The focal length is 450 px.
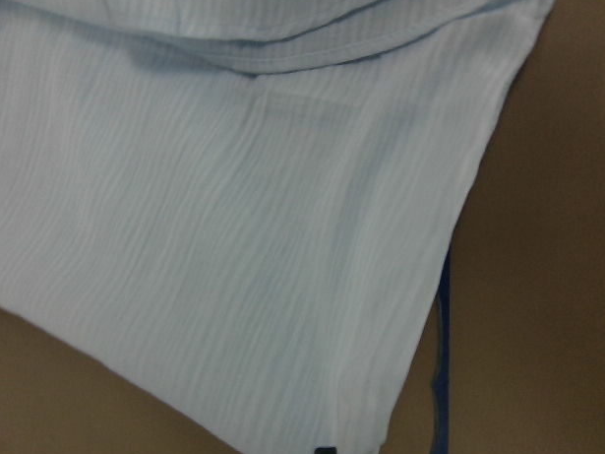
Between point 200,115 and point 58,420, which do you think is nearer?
point 200,115

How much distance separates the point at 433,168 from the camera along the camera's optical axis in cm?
23.2

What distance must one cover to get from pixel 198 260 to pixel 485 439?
180mm

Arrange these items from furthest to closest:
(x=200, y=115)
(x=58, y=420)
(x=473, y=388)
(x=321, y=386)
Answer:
(x=58, y=420) → (x=200, y=115) → (x=473, y=388) → (x=321, y=386)

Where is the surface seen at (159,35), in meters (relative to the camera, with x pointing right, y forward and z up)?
(-0.082, 0.261, 0.110)

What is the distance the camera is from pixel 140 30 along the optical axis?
0.864 ft

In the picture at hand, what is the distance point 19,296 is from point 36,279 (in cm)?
1.8

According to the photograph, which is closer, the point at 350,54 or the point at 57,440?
the point at 350,54

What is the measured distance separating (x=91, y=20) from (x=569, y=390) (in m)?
0.33

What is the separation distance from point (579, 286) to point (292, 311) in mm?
143

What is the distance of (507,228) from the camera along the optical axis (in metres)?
0.23

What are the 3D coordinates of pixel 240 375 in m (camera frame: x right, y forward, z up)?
(-0.033, 0.243, -0.079)

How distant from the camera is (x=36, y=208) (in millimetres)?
286

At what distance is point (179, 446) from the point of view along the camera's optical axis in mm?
272

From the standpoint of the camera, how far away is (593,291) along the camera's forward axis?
0.22 metres

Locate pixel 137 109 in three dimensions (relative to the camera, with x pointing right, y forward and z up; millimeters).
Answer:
(-98, 268, 69)

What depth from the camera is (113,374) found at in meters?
0.28

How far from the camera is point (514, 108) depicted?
225mm

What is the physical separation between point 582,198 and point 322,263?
130mm

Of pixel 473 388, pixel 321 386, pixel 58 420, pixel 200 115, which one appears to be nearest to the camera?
pixel 321 386

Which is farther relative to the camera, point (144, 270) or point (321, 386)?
point (144, 270)

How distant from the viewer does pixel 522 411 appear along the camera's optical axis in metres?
0.23

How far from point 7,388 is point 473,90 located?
0.34 metres
